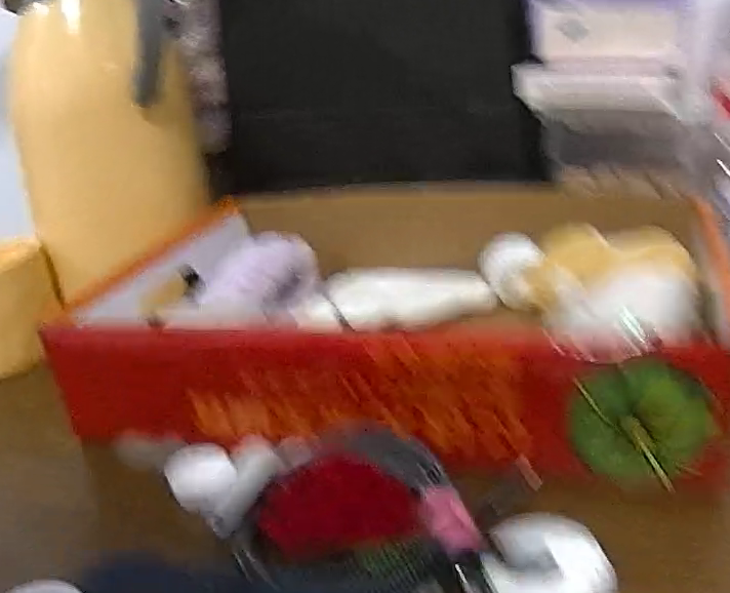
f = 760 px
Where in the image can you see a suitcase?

Not in view

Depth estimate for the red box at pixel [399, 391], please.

0.304 meters

